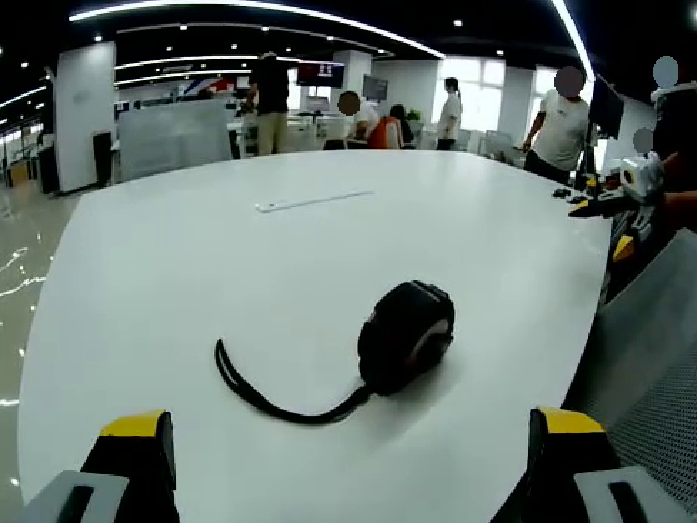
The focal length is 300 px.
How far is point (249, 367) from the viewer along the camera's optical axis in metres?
0.256

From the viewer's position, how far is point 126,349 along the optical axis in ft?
0.815

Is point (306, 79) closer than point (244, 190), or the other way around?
point (244, 190)

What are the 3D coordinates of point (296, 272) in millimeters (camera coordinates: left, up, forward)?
(69, -14, 399)

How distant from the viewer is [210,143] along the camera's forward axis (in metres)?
1.079

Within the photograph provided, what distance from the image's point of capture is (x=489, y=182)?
100.9cm

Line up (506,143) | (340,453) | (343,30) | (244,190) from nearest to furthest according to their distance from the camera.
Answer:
(340,453), (244,190), (506,143), (343,30)

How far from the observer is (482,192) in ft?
2.834

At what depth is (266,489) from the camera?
159 millimetres

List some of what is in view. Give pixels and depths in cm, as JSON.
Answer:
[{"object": "tape measure", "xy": [407, 335], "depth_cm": 21.2}]

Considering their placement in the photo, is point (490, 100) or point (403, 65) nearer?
point (490, 100)

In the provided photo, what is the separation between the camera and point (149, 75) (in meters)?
5.086

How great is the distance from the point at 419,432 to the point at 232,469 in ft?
0.477

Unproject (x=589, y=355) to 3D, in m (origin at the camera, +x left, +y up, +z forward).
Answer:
(-0.305, -0.120, 0.283)

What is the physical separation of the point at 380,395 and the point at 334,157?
101.8 cm

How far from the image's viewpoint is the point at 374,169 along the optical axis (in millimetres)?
985

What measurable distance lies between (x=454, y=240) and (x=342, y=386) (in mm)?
365

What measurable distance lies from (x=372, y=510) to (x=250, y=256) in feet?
1.193
